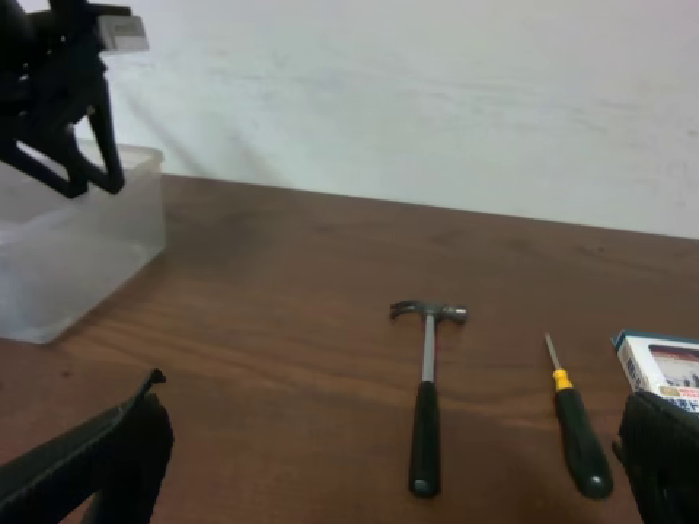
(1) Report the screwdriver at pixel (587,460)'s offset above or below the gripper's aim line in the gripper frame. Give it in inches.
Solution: 6.1 down
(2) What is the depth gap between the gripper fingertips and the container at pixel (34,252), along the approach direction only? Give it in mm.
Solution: 205
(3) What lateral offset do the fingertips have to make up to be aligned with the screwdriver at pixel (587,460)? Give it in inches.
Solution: 4.6 to the right
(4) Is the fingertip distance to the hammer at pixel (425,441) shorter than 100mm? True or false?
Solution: False
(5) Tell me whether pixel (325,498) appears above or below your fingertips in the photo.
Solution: Below
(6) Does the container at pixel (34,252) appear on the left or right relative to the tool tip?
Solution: left
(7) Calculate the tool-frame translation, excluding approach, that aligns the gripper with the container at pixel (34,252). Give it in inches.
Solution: 9.1 to the left and 2.0 down
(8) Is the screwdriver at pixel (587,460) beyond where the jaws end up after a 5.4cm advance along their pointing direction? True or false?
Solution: True
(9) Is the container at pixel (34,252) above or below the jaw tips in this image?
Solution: Above
